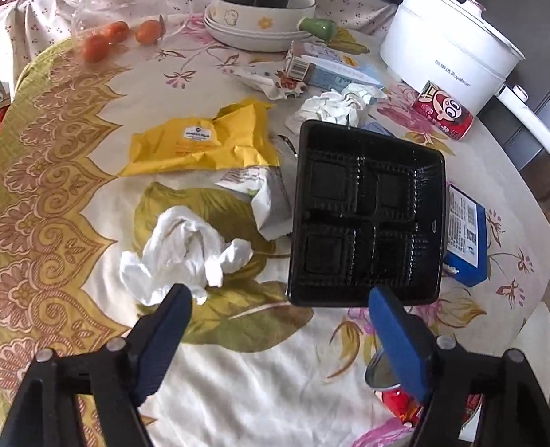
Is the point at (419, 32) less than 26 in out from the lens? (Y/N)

Y

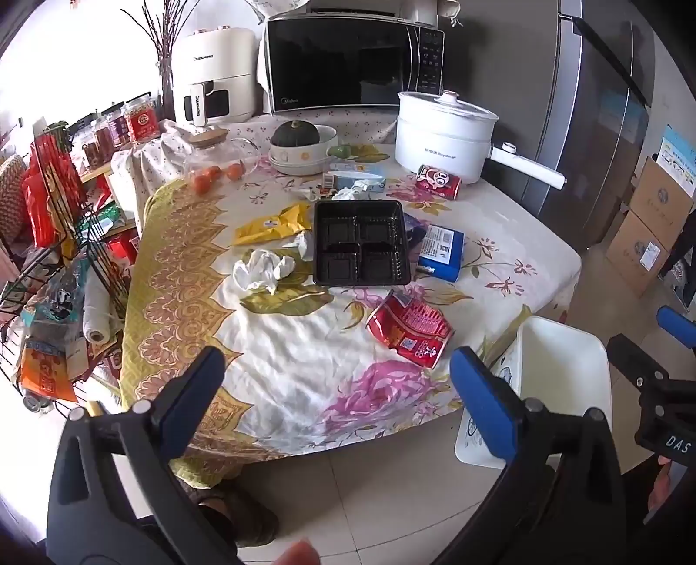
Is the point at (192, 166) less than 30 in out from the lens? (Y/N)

Y

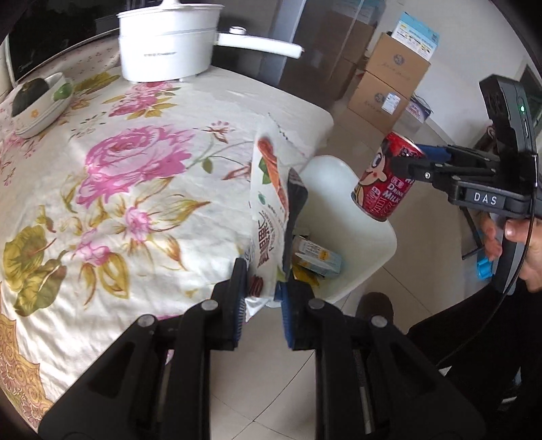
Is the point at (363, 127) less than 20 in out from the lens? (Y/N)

N

